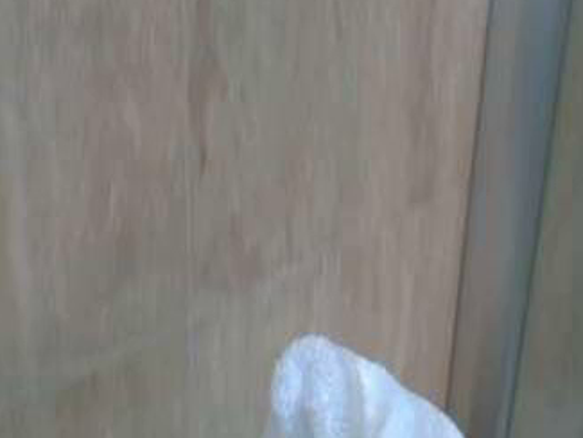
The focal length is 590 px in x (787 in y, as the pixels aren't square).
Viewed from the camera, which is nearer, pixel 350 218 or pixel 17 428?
pixel 17 428

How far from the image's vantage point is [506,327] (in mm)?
373

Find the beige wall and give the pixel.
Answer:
[36,234]

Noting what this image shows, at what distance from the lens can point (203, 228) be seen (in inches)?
7.82

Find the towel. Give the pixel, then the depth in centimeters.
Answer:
(361, 435), 18.6 centimeters

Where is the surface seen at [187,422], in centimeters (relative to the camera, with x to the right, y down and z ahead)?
(-3.7, 5.5, 20.6)

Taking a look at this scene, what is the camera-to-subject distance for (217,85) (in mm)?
195

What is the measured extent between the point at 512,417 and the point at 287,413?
263 millimetres

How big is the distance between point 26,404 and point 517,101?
29.9cm

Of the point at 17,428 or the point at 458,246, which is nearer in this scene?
the point at 17,428

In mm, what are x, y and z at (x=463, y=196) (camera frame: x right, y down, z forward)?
(108, -10, 366)

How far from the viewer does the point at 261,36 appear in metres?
0.21

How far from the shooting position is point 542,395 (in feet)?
1.27

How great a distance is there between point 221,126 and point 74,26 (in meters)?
0.06

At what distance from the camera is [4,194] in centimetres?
14.5

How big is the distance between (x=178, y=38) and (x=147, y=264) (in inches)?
2.05

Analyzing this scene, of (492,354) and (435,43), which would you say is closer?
(435,43)

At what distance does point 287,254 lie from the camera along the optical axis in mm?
238

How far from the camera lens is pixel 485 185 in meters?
0.37
